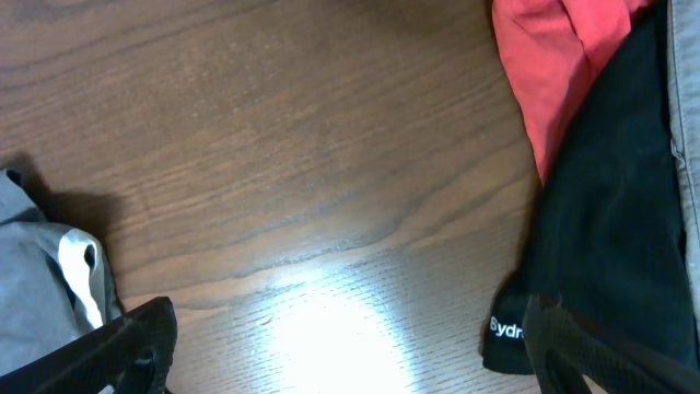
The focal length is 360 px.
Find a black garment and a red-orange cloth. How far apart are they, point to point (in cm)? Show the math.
Black garment: pixel (602, 263), depth ≈ 24.0 cm
Red-orange cloth: pixel (560, 36), depth ≈ 22.6 cm
Gap across the image ≈ 15.3 cm
Depth gap = 24.0 - 22.6 = 1.4 cm
Total distance = √(gap across the image² + depth gap²) = √(15.3² + 1.4²) = 15.4 cm
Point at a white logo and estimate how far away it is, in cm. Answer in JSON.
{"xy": [511, 329], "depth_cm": 25.2}
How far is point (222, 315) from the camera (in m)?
0.266
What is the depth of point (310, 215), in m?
0.254
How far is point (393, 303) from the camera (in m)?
0.261
